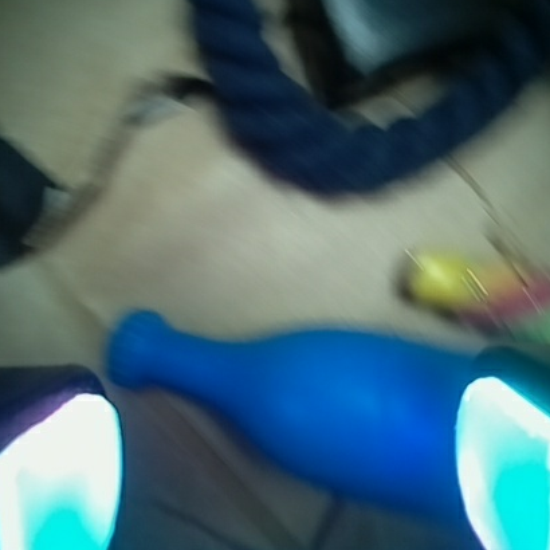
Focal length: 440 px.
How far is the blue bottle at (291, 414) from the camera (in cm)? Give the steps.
Actual size ≈ 2.4 cm
Endpoints: (280, 465), (312, 330)
Size in the image = √((312 - 280)² + (465 - 330)²) = 139 px
Distance from the camera = focal length · actual size / size in the image = 440 · 2.4 / 139 = 7.6 cm
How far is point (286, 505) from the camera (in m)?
0.10
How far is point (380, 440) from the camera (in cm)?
7.2
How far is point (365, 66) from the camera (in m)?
0.09
